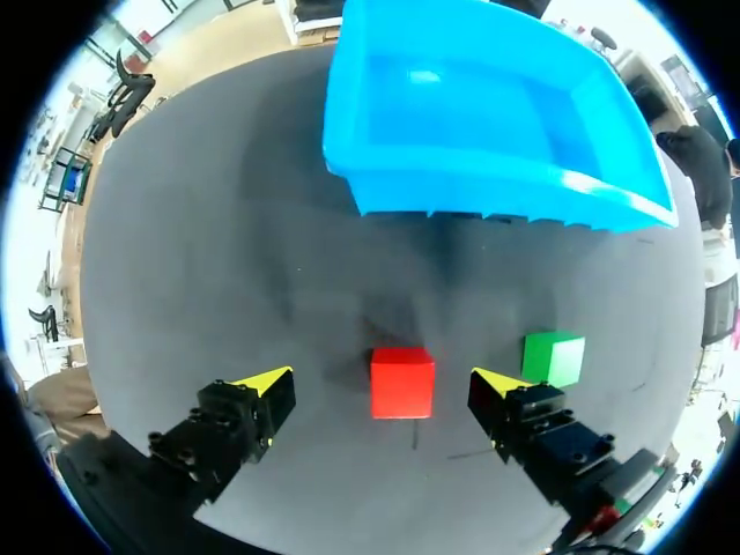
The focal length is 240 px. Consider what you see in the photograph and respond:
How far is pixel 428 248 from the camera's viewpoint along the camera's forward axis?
5.28 inches

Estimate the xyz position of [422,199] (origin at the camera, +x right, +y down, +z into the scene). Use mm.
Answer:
(20, -40, 110)

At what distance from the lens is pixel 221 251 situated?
0.136m

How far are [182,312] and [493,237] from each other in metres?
0.219

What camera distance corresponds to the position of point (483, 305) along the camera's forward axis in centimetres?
13.3

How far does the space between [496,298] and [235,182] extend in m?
0.188

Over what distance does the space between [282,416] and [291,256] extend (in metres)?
0.088

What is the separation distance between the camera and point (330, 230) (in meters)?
0.135

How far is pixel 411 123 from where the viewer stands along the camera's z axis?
131 millimetres

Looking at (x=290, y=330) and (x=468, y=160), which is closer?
(x=468, y=160)

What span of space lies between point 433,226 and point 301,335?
0.099 meters

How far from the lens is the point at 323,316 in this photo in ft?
0.439

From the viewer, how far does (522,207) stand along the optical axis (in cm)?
11.3

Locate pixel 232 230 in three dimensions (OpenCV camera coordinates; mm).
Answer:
(-97, -34, 136)

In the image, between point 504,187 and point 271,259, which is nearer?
point 504,187

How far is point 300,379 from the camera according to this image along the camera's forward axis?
13.3 centimetres

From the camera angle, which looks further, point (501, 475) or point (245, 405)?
point (501, 475)

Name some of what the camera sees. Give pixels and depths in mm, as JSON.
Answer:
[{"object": "red cube", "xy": [404, 382], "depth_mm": 104}, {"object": "green cube", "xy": [553, 357], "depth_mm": 104}, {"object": "blue plastic box", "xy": [486, 109], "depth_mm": 131}]
